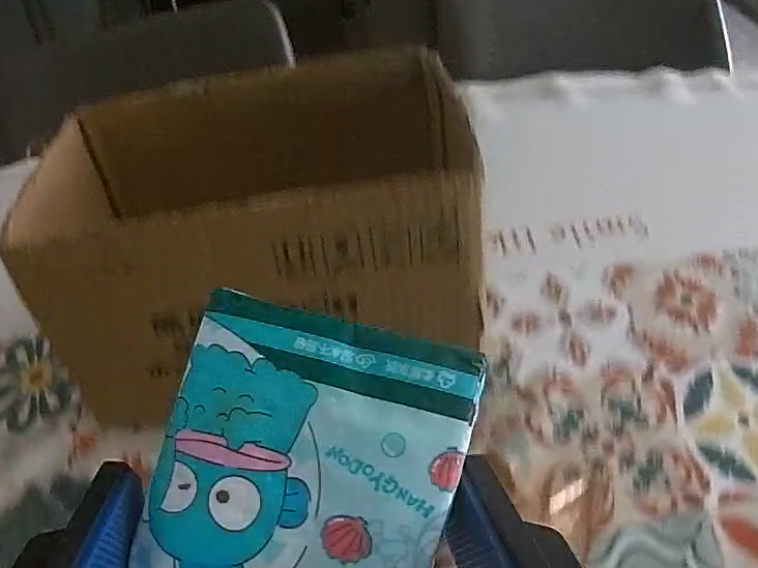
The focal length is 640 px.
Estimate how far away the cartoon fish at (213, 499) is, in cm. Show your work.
Real size ≈ 2.1 cm
Endpoints: (173, 460), (264, 548)
Size in the image = √((264 - 173)² + (548 - 460)²) = 127 px
Depth = focal length × real size / size in the image = 640 × 2.1 / 127 = 10.6 cm
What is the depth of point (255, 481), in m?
0.10
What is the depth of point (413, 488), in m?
0.10
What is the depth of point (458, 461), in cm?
9.6
